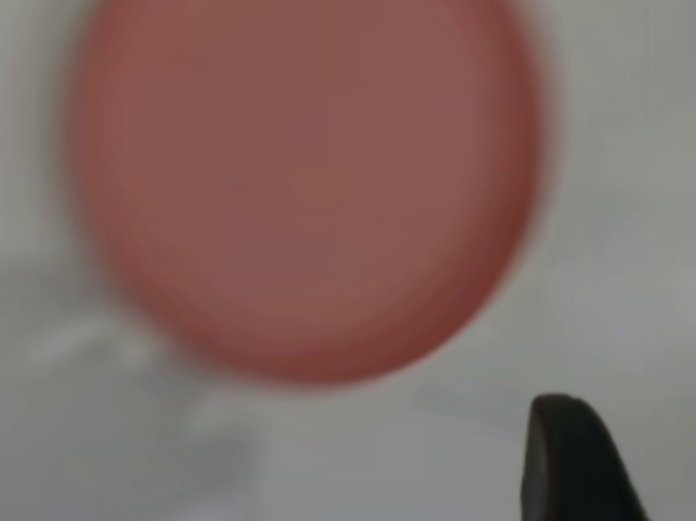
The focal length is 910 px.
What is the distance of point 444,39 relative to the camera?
401 mm

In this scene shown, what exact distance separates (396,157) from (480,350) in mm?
93

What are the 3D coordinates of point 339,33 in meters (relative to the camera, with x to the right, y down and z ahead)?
(-0.003, -0.096, 0.387)

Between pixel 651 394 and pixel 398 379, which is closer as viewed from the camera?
pixel 398 379

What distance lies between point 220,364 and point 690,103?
0.257m

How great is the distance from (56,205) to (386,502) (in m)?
0.181

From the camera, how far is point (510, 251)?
395 mm

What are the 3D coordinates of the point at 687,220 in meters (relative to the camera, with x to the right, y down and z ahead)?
(0.162, -0.019, 0.441)

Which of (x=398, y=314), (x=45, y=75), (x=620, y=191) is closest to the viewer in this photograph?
(x=45, y=75)

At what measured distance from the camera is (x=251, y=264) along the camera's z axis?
37.1 cm

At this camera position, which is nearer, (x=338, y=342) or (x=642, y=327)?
(x=338, y=342)

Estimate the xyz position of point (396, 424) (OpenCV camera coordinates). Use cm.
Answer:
(2.1, 7.0, 39.1)

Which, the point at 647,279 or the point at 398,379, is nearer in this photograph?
the point at 398,379

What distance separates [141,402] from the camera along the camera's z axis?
0.356m

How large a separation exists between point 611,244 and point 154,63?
22.1cm

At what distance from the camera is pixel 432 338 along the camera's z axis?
383 millimetres

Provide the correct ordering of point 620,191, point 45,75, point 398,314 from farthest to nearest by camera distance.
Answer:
1. point 620,191
2. point 398,314
3. point 45,75

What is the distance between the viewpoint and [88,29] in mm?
344

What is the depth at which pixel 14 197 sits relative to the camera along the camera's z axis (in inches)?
13.61

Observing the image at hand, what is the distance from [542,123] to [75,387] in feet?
0.742

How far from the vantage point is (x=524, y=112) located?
1.332 ft

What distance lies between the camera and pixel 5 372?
0.341 m

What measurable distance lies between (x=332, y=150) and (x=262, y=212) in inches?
1.61
